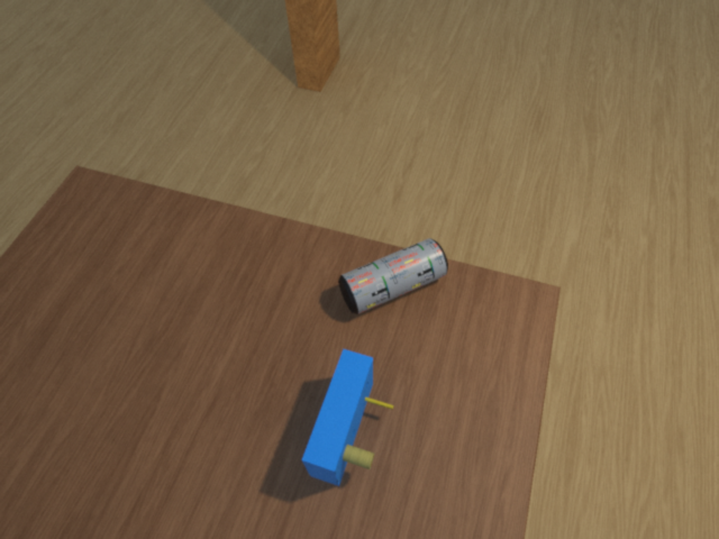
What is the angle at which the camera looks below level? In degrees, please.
57 deg
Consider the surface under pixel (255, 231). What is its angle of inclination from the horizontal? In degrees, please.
0 deg
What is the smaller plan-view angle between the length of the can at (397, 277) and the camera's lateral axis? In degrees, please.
26 deg
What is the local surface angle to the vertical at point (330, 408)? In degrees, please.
90 deg
